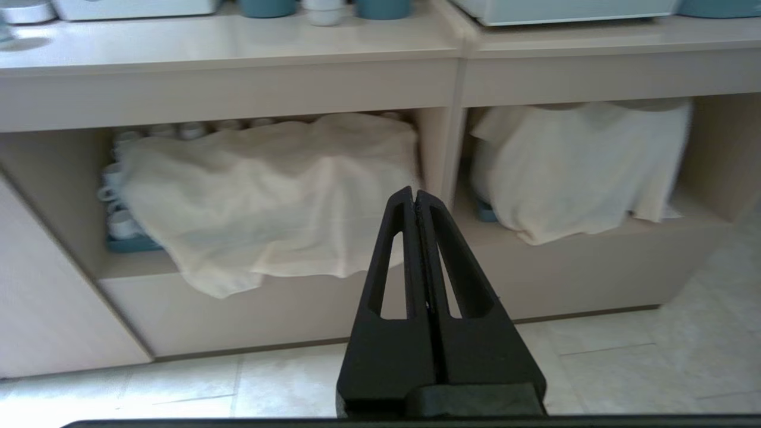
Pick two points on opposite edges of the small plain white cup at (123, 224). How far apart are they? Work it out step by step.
Physical size ≈ 7.3 cm
Edge pixels: (118, 210), (128, 238)
Apparent size = √((128 − 118)² + (238 − 210)²) = 30 px
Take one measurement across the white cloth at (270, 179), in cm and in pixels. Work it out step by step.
Physical size ≈ 37.8 cm
Edge pixels: (264, 126), (283, 276)
Apparent size = √((283 − 264)² + (276 − 126)²) = 151 px
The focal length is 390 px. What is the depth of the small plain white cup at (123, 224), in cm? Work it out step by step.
Depth = focal length × physical size / apparent size = 390 × 7.3 / 30 = 94.9 cm
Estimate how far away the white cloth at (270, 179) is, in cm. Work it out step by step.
Depth = focal length × physical size / apparent size = 390 × 37.8 / 151 = 97.6 cm
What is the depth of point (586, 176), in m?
0.954
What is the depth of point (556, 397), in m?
1.094
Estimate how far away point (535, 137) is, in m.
0.888
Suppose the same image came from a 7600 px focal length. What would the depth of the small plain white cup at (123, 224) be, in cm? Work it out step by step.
Depth = focal length × physical size / apparent size = 7600 × 7.3 / 30 = 1849.3 cm
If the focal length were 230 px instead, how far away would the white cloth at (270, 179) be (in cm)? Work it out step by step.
Depth = focal length × physical size / apparent size = 230 × 37.8 / 151 = 57.6 cm
